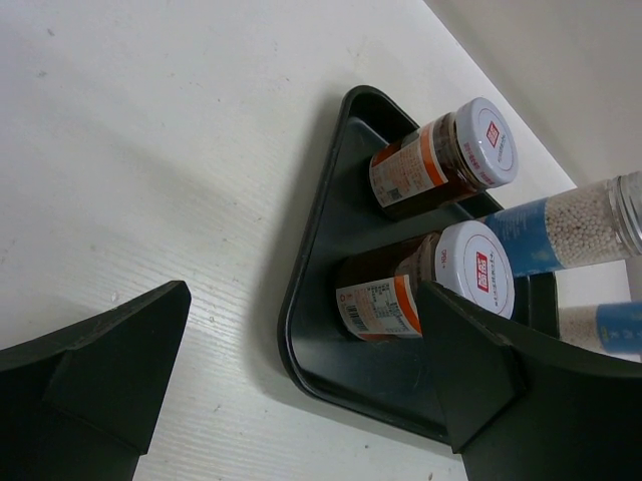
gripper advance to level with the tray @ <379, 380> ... 2 cm.
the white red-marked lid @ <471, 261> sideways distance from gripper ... 9 cm right.
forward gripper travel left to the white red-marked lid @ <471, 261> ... 4 cm.
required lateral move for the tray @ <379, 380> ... Right.
